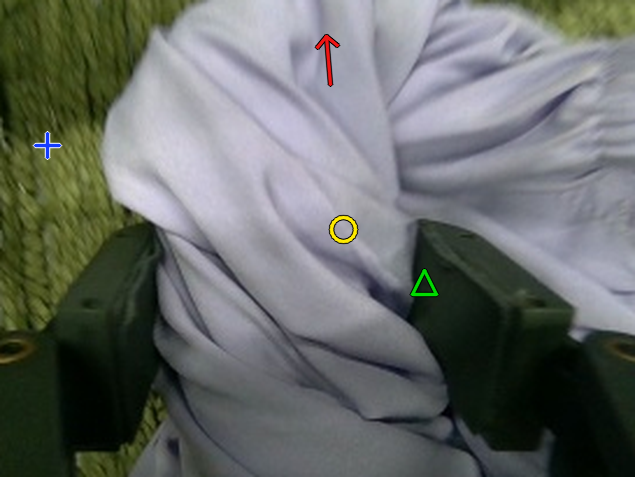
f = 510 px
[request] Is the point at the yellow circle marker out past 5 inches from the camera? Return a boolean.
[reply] False
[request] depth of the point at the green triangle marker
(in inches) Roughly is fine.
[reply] Approximately 4 inches
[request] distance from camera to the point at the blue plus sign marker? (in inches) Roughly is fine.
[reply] Approximately 5 inches
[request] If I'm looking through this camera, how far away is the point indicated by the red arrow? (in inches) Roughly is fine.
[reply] Approximately 4 inches
